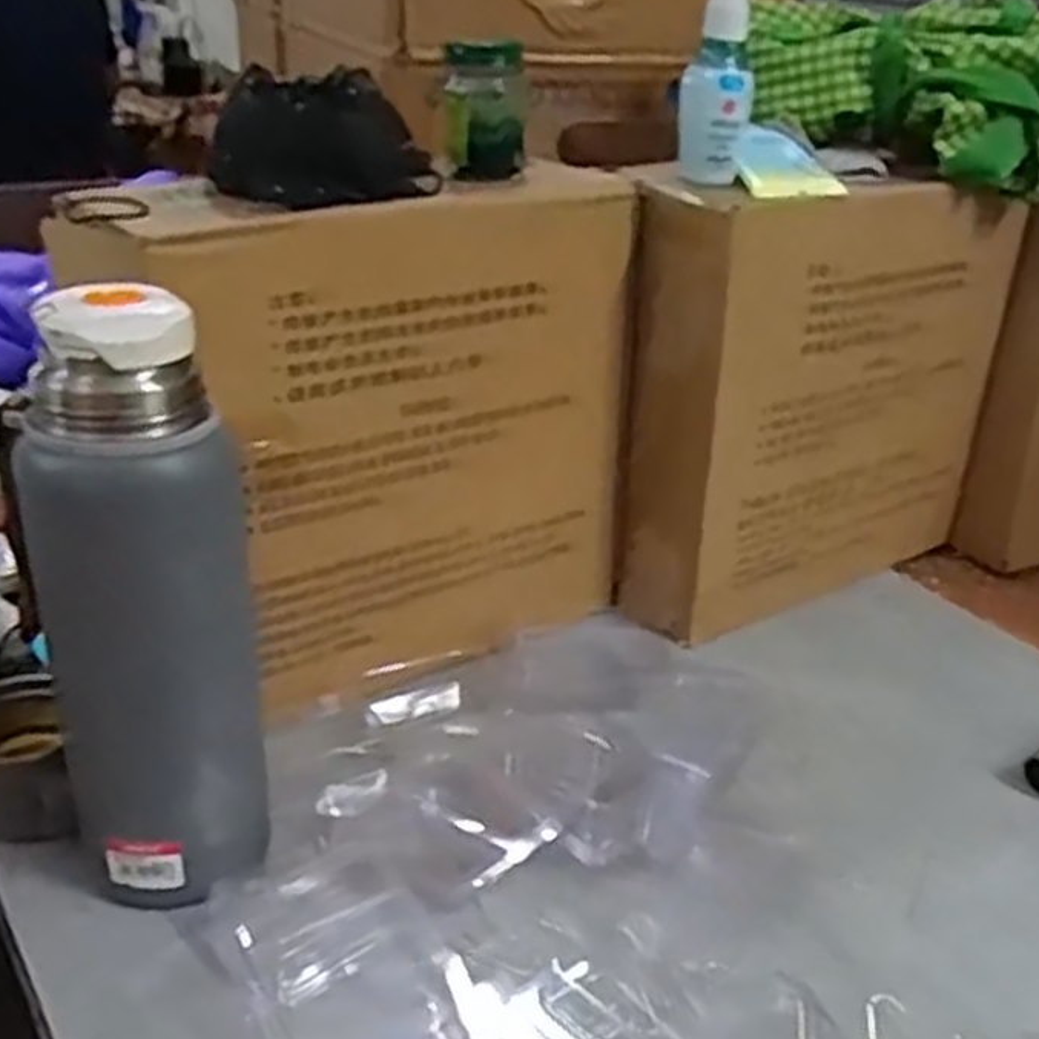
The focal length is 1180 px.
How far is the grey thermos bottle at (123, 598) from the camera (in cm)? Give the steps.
Endpoints: (76, 285), (209, 896)
True size ≈ 25.9 cm
Size in the image = √((209 − 76)² + (896 − 285)²) = 625 px
Distance = focal length × true size ÷ size in the image = 1180 × 25.9 ÷ 625 = 48.9 cm
